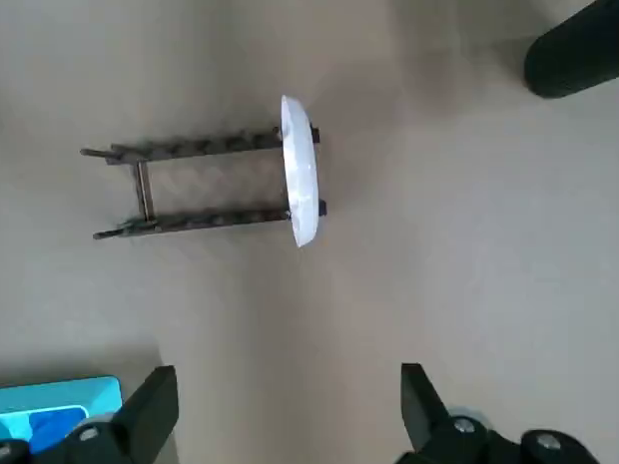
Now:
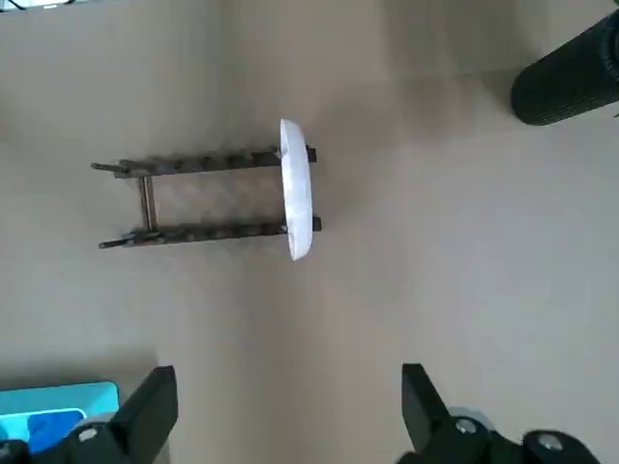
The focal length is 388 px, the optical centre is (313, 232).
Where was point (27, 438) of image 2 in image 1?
[29, 436]
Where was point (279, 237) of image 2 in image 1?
[282, 224]
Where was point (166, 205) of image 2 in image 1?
[162, 191]
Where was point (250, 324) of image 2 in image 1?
[254, 314]
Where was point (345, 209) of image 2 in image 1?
[351, 192]
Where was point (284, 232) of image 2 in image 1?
[287, 218]
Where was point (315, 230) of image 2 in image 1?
[321, 214]
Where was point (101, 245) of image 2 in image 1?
[95, 236]
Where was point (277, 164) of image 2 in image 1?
[278, 145]
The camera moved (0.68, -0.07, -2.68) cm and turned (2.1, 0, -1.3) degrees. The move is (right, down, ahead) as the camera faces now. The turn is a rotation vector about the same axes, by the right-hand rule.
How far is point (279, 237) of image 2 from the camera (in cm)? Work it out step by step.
In image 1: (282, 224)
Lens distortion: small
Corrected for the turn = (282, 224) rotated by (-2.1, 0, 1.3) degrees = (282, 238)
Shift in x = 282 − 279 = 3 px, too small to triangulate
Depth by eye ≈ 61.6 cm
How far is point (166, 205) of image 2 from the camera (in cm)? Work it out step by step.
In image 1: (162, 191)
Lens distortion: small
Corrected for the turn = (162, 191) rotated by (-2.1, 0, 1.3) degrees = (163, 202)
Shift in x = 163 − 166 = -3 px, too small to triangulate
Depth by eye ≈ 61.0 cm
